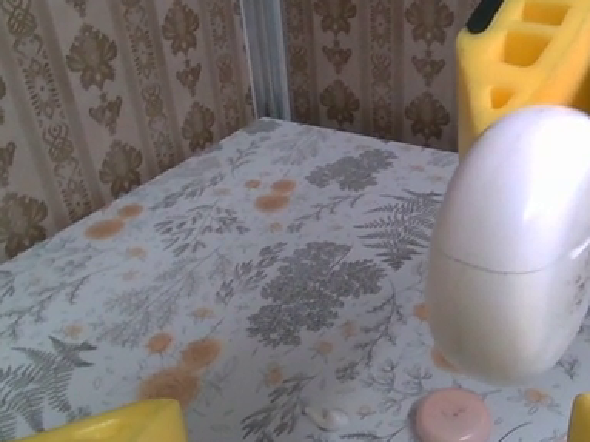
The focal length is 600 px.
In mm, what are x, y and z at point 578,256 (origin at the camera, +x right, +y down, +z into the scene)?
(44, 6, 90)

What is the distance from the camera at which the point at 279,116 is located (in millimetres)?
956

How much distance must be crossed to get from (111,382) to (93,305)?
10.6cm

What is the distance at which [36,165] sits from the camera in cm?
66.1

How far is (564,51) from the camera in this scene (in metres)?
0.114

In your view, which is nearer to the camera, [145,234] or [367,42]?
[145,234]

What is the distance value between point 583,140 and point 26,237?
66.8cm

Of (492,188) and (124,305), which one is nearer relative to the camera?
(492,188)

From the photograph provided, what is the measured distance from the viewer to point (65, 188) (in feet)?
2.282

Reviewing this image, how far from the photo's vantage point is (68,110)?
0.678 m

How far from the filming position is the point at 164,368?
1.587 feet

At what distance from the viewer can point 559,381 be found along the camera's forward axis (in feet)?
1.396

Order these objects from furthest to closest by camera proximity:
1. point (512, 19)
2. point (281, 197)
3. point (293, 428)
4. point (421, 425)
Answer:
point (281, 197)
point (293, 428)
point (421, 425)
point (512, 19)

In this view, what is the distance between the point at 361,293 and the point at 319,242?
0.094 m

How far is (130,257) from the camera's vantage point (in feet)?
2.050

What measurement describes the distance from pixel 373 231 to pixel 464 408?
0.859 feet

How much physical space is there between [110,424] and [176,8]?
0.760 metres

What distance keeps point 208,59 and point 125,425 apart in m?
0.804

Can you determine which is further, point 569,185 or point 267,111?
point 267,111

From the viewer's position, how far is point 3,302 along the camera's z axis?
578 mm

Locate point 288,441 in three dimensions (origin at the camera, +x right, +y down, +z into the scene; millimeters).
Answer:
(-3, 148, 410)

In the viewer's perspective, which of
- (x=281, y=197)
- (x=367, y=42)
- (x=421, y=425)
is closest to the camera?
(x=421, y=425)

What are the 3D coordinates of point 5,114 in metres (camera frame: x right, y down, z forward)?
(-0.282, -0.105, 0.620)
